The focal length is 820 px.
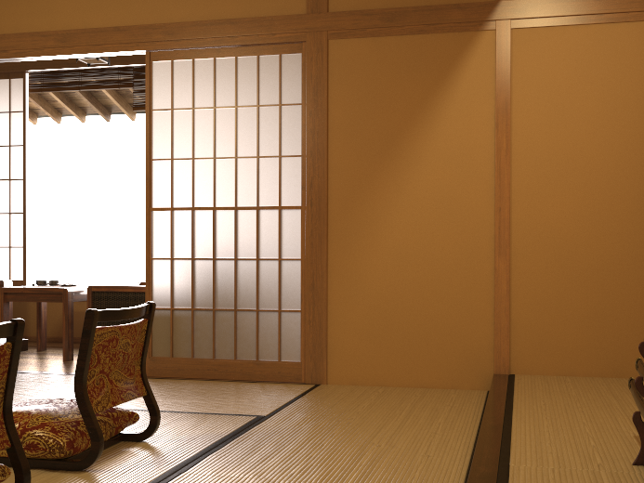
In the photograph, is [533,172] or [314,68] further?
[314,68]

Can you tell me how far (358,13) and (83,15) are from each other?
1696 mm

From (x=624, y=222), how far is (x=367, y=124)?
4.80 ft

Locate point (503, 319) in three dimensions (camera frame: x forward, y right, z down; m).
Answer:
(4.39, 0.97, 0.42)

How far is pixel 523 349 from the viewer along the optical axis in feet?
14.3

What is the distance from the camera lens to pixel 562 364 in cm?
432

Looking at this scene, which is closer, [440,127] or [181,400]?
[181,400]

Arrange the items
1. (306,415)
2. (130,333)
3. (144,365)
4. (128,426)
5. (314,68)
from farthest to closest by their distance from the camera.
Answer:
(314,68) > (306,415) > (128,426) > (144,365) > (130,333)

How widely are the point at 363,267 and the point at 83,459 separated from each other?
2189mm

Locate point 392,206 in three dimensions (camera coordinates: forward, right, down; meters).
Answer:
(4.55, 0.39, -0.19)

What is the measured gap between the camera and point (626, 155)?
427 cm

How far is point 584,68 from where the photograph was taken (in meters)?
4.32

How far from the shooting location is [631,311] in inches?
167

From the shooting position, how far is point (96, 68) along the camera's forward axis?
271 inches

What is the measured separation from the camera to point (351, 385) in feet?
15.0

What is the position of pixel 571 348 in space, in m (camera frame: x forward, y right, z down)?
(4.31, 1.31, 0.57)

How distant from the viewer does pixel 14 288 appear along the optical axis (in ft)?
18.8

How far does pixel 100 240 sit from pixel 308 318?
9.58 metres

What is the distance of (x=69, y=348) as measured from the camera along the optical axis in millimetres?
5636

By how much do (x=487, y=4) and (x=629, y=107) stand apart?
3.03ft

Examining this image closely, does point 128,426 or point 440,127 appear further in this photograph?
point 440,127

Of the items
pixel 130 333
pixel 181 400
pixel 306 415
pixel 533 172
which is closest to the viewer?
pixel 130 333

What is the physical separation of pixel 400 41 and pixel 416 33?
0.09 metres
